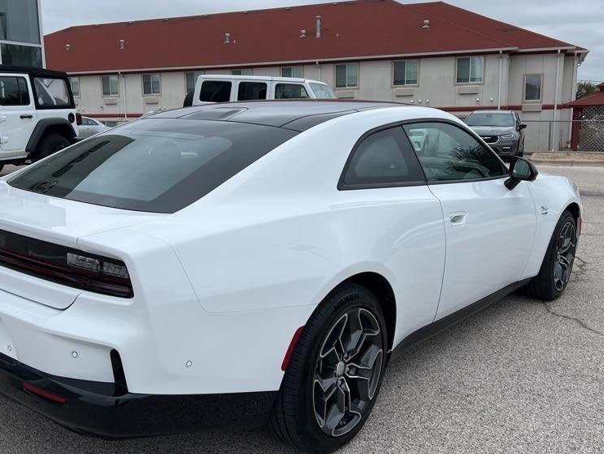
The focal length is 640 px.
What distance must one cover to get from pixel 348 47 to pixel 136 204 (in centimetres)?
3214

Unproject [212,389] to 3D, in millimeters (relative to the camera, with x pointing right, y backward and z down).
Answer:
(-332, -2389, 603)

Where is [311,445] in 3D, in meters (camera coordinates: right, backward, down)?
(0.04, -2.80, 0.94)

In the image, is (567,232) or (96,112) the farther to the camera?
(96,112)

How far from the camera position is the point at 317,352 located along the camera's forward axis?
272 centimetres

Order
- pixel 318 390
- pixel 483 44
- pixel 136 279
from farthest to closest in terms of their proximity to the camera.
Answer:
pixel 483 44 > pixel 318 390 > pixel 136 279

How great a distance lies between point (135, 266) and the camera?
7.02ft

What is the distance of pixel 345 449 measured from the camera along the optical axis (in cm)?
298

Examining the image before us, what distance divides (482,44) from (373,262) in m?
30.7

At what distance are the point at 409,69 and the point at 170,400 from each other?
1258 inches

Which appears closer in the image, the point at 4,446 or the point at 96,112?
the point at 4,446

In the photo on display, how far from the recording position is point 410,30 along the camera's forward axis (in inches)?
1302

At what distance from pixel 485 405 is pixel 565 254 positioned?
2210 millimetres

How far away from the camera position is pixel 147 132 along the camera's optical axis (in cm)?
345

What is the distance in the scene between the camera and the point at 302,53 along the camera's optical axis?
33751 millimetres

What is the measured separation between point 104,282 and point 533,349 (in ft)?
9.76

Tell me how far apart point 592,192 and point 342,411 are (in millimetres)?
10727

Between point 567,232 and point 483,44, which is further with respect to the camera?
point 483,44

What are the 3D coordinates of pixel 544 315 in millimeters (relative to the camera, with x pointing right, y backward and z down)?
(1770, -4860, 643)

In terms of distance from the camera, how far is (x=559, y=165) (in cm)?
1934

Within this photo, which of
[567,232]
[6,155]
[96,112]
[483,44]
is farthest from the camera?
[96,112]

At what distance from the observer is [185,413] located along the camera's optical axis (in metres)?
2.35

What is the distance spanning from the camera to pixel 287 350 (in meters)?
2.57
